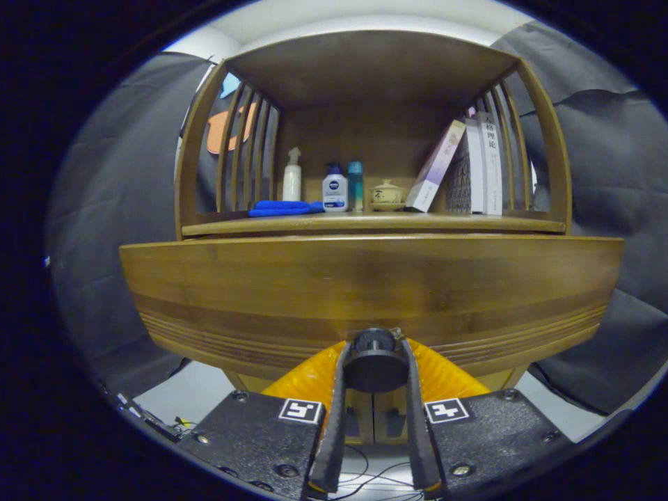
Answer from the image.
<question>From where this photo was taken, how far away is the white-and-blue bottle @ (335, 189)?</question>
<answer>51.8 cm</answer>
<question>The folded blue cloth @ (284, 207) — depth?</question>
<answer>44.6 cm</answer>
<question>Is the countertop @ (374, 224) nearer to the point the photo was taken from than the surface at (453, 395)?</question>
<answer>no</answer>
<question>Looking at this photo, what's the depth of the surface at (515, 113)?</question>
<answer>22.3 cm</answer>
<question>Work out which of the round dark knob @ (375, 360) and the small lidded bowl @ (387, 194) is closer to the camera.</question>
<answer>the round dark knob</answer>
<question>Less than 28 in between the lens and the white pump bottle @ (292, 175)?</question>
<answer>yes</answer>
